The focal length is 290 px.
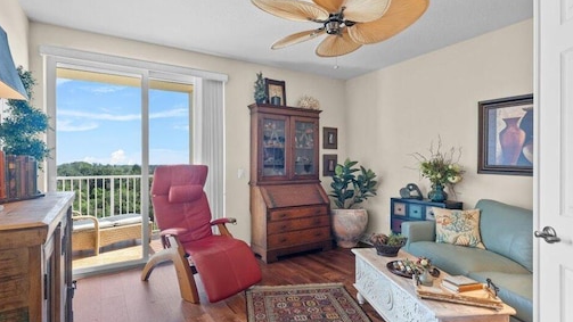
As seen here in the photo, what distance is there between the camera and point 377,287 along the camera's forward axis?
2190mm

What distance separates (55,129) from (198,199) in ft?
5.13

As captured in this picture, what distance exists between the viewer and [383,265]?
2.16 meters

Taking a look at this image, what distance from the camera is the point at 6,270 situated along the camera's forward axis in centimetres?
67

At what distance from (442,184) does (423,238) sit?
2.41ft

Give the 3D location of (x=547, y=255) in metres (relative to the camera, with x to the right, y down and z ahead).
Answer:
(1.10, 0.40, 1.28)

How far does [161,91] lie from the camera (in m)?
3.71

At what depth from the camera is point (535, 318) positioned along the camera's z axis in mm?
1353

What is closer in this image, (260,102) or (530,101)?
(530,101)

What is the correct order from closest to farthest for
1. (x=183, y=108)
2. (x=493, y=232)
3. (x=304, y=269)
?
(x=493, y=232) → (x=304, y=269) → (x=183, y=108)

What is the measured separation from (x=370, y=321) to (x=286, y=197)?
1851 mm

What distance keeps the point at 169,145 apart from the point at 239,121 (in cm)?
96

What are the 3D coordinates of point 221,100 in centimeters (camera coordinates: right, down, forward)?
(-85, -78, 373)

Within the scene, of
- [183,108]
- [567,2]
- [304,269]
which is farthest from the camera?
[183,108]

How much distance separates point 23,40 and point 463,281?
3828 millimetres

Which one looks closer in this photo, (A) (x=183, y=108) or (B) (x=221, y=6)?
(B) (x=221, y=6)

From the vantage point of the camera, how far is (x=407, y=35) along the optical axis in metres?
3.09

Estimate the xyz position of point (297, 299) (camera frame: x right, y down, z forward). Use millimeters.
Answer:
(93, 1206, 2500)

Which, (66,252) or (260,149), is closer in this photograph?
(66,252)

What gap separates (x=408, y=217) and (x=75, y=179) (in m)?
4.15

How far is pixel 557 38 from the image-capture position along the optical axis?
1.25 metres

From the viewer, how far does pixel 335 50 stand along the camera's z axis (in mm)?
2316

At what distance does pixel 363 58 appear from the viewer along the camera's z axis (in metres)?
3.75
